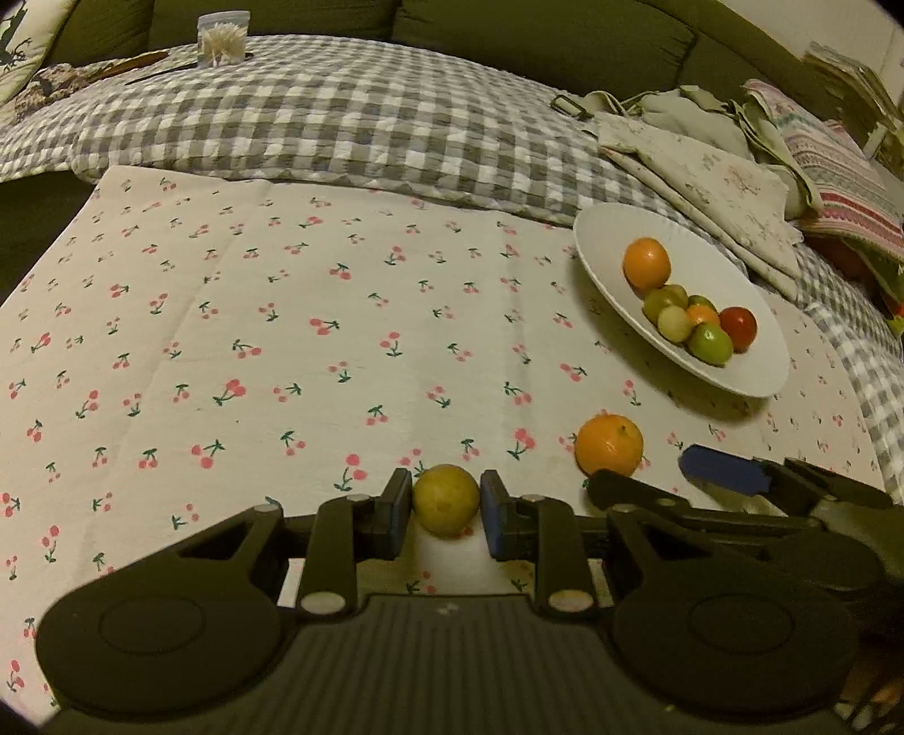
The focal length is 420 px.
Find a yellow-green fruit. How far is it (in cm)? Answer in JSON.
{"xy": [445, 500], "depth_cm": 14.6}
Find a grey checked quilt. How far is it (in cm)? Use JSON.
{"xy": [339, 124], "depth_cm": 30.4}
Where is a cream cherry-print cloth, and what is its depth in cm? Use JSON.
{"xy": [283, 340], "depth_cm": 22.0}
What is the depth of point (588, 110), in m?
0.531
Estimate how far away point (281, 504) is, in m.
0.168
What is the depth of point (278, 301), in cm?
23.5
